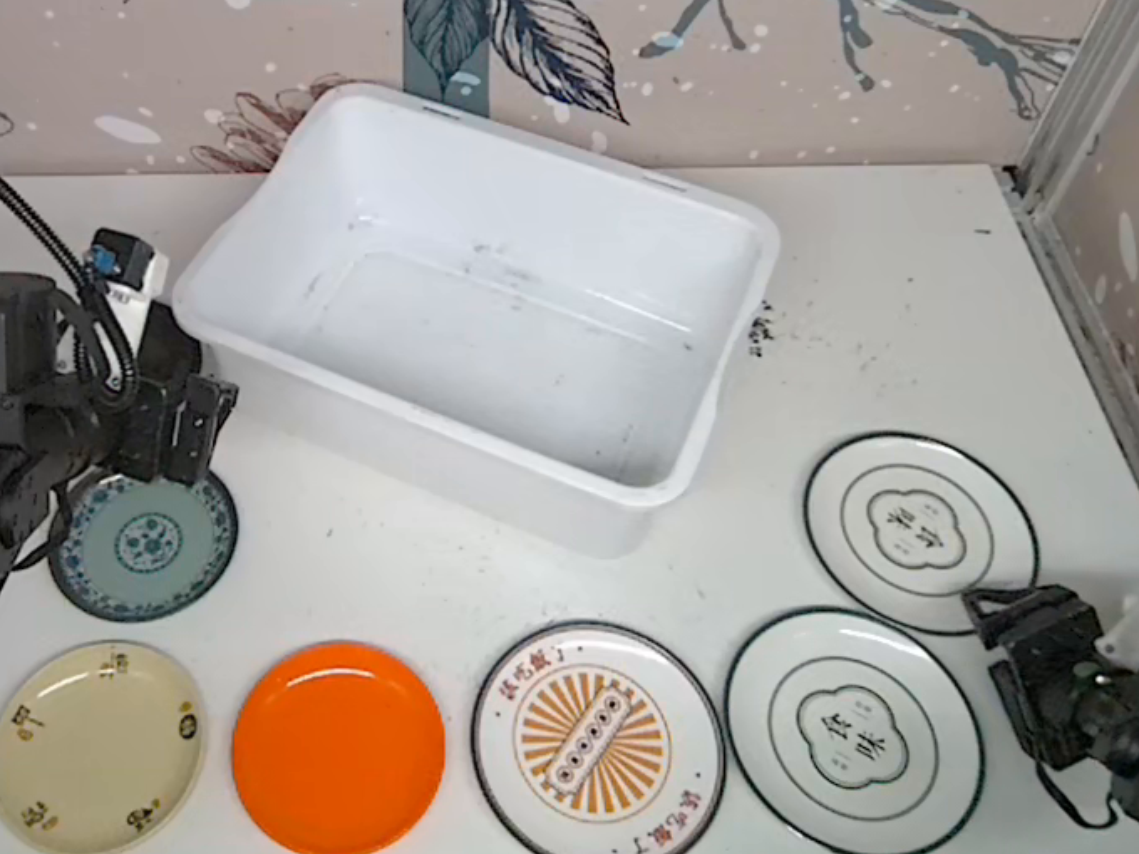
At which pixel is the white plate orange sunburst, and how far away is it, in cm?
(597, 742), 86.9 cm
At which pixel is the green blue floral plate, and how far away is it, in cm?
(124, 550), 97.5 cm
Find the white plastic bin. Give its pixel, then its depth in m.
(525, 322), 1.128 m
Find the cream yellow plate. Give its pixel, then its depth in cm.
(99, 739), 87.6 cm
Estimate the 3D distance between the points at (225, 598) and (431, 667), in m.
0.17
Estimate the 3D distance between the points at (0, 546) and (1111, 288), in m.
1.04
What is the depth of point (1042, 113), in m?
1.21
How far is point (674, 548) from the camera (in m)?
0.98
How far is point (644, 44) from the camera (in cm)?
116.4
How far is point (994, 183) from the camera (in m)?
1.24
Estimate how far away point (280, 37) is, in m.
1.15
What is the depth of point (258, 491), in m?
1.00
